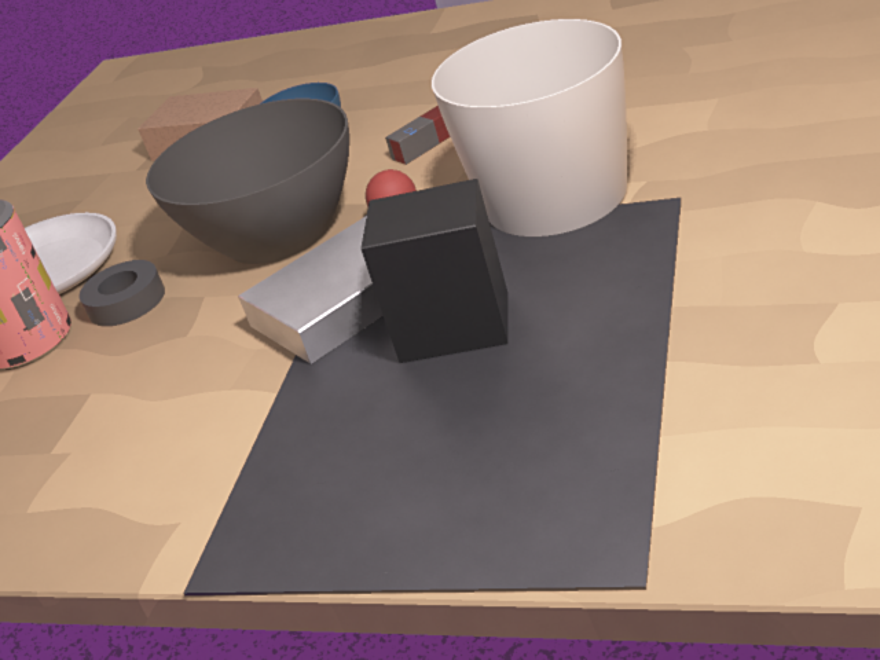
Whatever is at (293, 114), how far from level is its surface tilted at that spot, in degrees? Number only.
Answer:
76
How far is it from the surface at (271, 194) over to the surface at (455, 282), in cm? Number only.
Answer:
19
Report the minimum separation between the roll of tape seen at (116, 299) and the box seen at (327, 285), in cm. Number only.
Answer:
11
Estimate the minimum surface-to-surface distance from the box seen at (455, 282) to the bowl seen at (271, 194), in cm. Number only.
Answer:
11
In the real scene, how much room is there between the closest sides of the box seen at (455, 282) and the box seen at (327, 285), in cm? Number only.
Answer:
1
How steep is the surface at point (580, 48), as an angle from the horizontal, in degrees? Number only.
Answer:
85
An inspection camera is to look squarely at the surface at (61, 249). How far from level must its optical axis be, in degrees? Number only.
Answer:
90
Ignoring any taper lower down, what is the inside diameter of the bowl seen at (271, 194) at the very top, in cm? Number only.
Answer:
16
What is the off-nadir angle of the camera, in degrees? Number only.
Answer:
56
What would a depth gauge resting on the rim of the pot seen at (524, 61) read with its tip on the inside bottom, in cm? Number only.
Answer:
11
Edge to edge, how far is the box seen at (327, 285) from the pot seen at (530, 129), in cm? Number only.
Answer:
6
